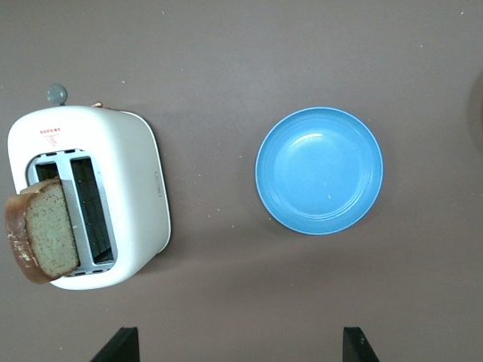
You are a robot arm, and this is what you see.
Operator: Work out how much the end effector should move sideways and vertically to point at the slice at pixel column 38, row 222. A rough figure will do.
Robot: left 9 in, then up 1 in
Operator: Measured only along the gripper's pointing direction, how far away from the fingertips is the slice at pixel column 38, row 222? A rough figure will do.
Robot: around 8 in
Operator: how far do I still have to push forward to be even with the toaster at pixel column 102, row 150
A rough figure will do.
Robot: around 9 in
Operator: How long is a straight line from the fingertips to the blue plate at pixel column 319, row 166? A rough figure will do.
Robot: around 16 in
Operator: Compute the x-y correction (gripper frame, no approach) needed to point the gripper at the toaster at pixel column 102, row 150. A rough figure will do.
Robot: left 7 in, then up 4 in
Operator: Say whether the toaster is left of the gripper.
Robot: yes
